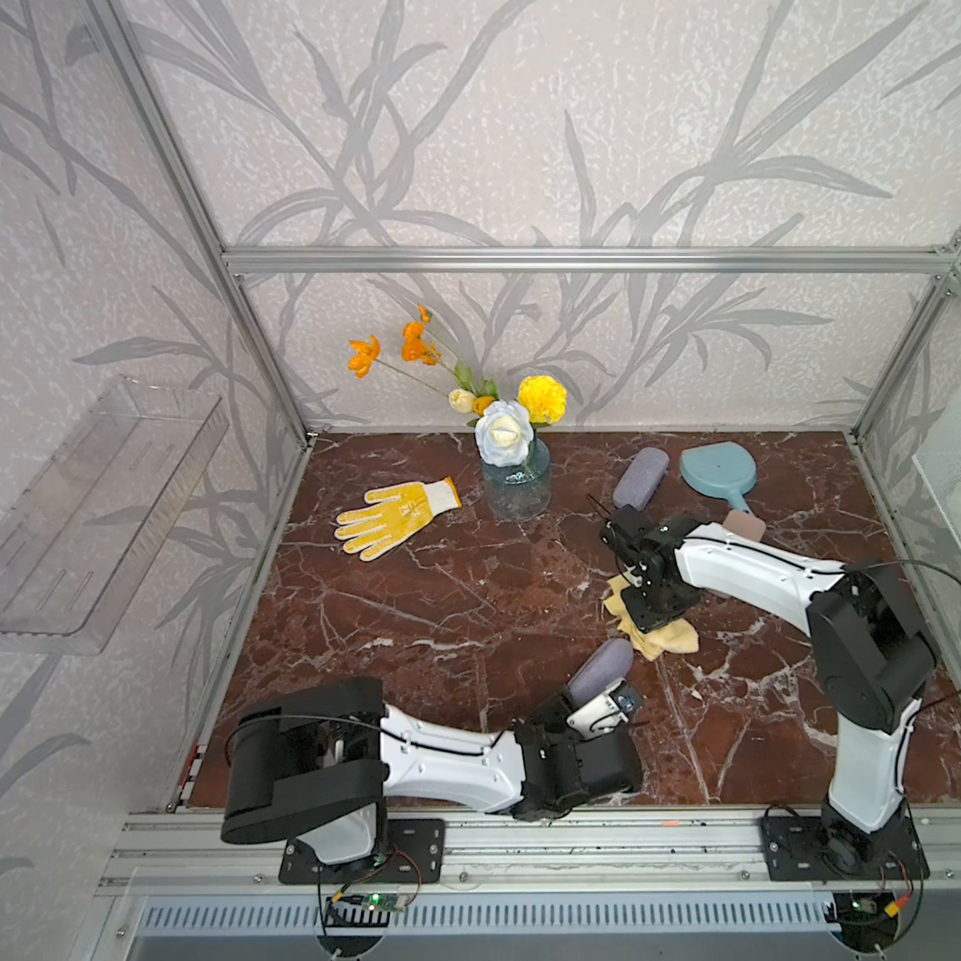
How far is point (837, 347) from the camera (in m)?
1.124
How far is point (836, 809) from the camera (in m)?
0.653
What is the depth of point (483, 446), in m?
0.770
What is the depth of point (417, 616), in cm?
96.7
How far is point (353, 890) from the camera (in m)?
0.723
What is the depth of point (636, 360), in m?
1.154
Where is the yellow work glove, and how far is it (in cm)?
(392, 513), 109.5 cm
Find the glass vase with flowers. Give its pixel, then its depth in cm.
(513, 453), 78.0 cm
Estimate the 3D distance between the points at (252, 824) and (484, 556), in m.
0.644
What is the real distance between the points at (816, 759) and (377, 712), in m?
0.658
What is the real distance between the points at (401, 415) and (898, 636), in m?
1.003
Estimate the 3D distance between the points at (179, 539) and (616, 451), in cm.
77.5
